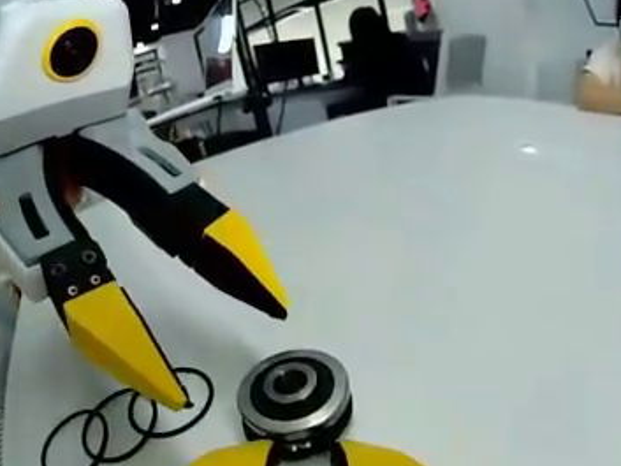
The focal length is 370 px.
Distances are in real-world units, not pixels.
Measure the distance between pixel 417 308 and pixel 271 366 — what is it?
0.280 ft

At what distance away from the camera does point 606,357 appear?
12.1 centimetres

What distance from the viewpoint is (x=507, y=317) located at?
163 mm

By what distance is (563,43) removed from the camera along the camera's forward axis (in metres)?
1.64

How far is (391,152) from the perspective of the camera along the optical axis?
49.3 centimetres

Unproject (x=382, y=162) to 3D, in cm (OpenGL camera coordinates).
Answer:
(8.9, 8.7, -44.8)

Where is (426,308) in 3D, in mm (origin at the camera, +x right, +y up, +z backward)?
(60, -38, -182)

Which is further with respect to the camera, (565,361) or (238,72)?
(238,72)

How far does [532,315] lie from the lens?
0.16m

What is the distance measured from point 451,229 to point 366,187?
128 millimetres

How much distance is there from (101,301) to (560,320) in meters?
0.20

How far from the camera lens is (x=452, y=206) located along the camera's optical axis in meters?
0.29

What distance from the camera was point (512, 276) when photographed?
0.19 m

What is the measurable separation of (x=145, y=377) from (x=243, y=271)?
5.9 centimetres

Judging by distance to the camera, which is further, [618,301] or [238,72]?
[238,72]

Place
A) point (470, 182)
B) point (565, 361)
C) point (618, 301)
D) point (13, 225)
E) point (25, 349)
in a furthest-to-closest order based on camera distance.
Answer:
1. point (470, 182)
2. point (25, 349)
3. point (618, 301)
4. point (565, 361)
5. point (13, 225)

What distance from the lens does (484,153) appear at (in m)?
0.43

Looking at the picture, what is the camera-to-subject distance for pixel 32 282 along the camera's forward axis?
102 millimetres

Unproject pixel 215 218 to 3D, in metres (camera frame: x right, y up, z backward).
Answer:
(-0.040, 0.006, -0.153)

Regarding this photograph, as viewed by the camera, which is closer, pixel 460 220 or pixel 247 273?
pixel 247 273

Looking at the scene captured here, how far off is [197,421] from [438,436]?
0.10 metres

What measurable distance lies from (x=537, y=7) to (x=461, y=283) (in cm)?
239.2

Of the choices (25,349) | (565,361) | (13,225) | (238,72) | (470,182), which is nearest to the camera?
(13,225)
